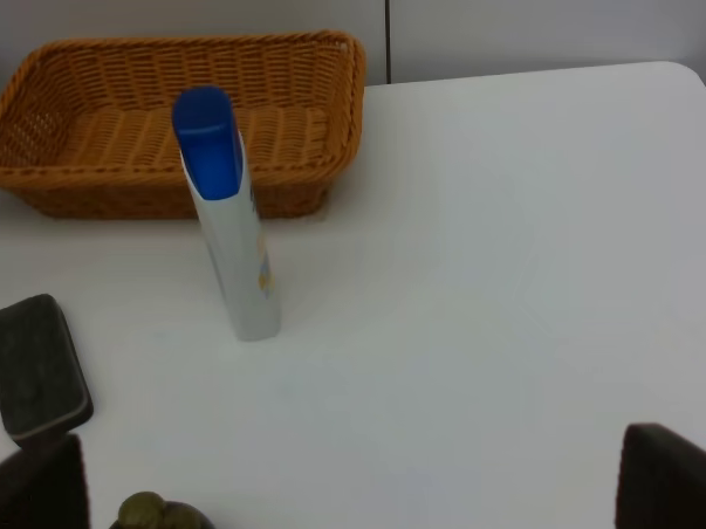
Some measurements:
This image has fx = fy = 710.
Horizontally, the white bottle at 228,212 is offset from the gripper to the left.
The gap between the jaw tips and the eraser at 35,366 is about 14.7 inches.
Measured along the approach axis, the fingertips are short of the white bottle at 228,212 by 10.5 inches.
